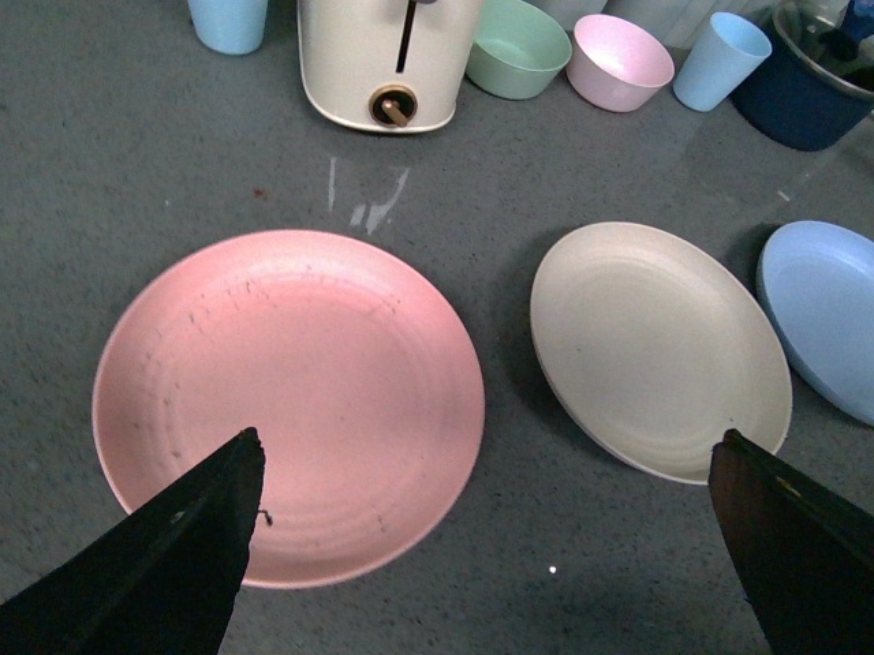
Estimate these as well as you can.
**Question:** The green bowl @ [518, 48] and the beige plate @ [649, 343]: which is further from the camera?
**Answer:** The green bowl.

